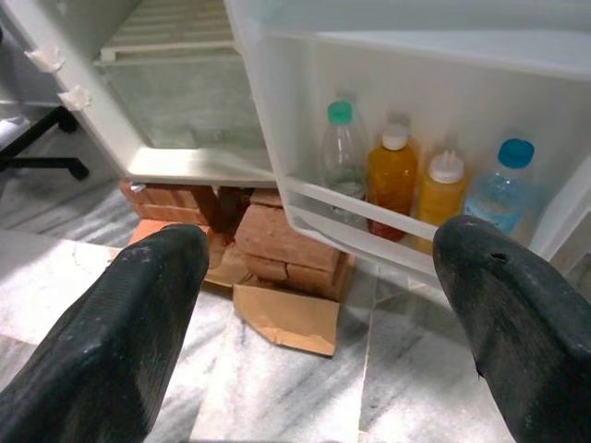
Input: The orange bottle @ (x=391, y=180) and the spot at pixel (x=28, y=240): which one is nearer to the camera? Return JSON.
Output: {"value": "orange bottle @ (x=391, y=180)"}
